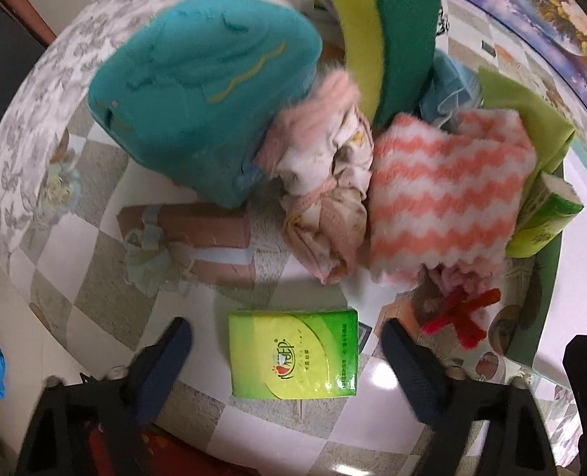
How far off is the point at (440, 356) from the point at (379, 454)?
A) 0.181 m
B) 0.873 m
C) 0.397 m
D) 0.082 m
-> D)
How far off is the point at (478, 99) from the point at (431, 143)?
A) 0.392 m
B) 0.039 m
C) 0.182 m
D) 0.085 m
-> D)
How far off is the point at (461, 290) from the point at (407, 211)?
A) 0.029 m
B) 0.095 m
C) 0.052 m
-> C)
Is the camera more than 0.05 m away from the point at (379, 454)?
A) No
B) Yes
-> B)
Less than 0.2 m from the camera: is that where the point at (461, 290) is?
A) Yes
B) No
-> A)
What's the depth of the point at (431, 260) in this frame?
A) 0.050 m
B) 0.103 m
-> B)
